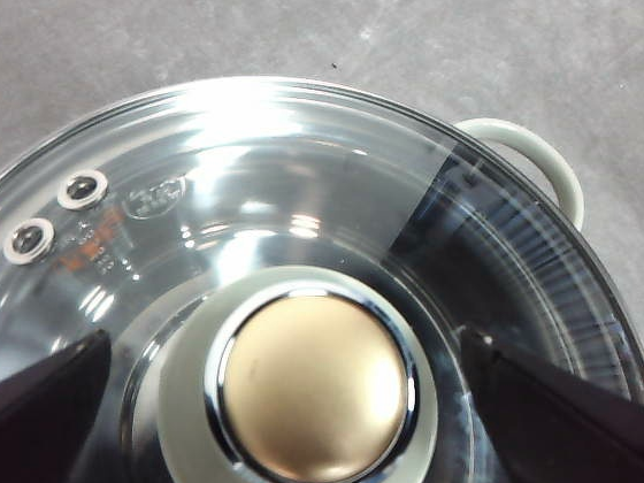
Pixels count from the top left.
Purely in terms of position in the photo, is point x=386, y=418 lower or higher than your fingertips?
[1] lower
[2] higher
[1] lower
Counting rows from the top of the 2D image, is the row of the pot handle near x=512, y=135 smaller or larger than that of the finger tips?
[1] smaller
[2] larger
[1] smaller
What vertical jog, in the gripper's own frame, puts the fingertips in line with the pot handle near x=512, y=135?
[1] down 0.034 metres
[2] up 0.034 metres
[2] up 0.034 metres
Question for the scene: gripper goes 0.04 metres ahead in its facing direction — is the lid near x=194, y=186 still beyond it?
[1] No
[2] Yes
[2] Yes
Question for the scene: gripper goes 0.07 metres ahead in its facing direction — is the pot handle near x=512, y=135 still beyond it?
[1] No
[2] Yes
[2] Yes
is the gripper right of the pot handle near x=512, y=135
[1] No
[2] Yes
[1] No
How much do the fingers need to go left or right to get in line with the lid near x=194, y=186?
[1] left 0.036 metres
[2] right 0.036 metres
[1] left 0.036 metres
